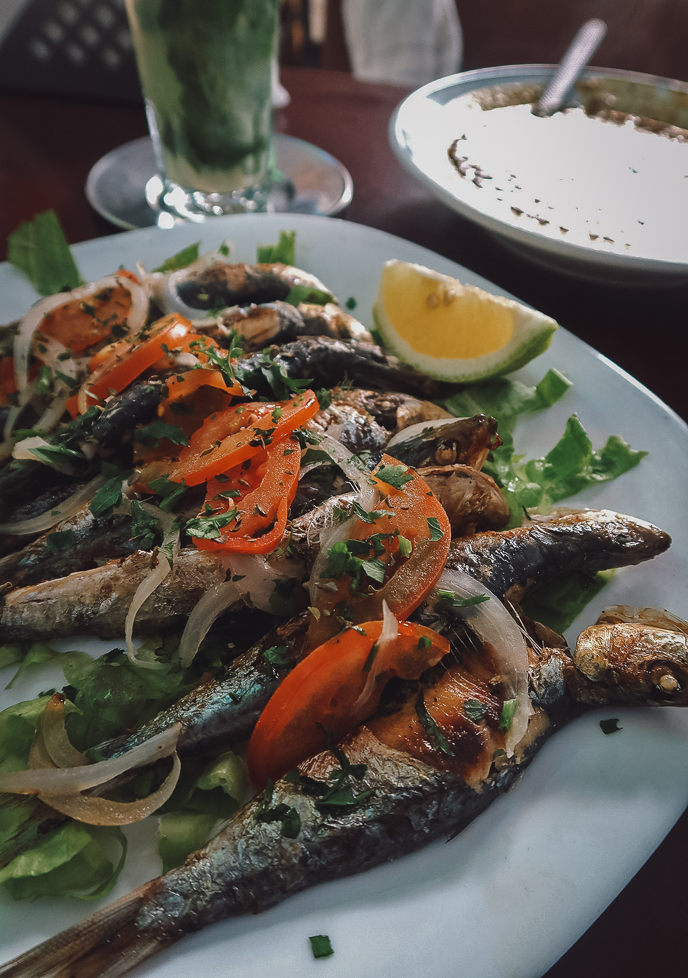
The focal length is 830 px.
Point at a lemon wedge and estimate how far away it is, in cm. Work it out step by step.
Location: (455, 325)
Edge pixels: (375, 301), (543, 350)
Apparent size = √((543 - 375)² + (350 - 301)²) = 175 px
Actual size ≈ 6.5 cm
Distance = focal length × actual size / apparent size = 830 × 6.5 / 175 = 30.8 cm
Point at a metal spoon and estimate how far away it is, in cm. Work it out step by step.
Location: (571, 67)
Edge pixels: (540, 116), (600, 20)
Apparent size = √((600 - 540)² + (116 - 20)²) = 113 px
Actual size ≈ 6.2 cm
Distance = focal length × actual size / apparent size = 830 × 6.2 / 113 = 45.5 cm
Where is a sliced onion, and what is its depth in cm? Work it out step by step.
Location: (498, 641)
Edge pixels: (461, 571), (526, 730)
Apparent size = √((526 - 461)² + (730 - 571)²) = 172 px
Actual size ≈ 4.5 cm
Distance = focal length × actual size / apparent size = 830 × 4.5 / 172 = 21.7 cm
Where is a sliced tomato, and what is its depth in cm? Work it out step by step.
Location: (335, 693)
Edge pixels: (247, 760), (423, 627)
Apparent size = √((423 - 247)² + (760 - 627)²) = 221 px
Actual size ≈ 5.6 cm
Distance = focal length × actual size / apparent size = 830 × 5.6 / 221 = 21.0 cm
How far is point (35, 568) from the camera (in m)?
0.244
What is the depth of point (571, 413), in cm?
29.4
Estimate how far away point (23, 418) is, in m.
0.288
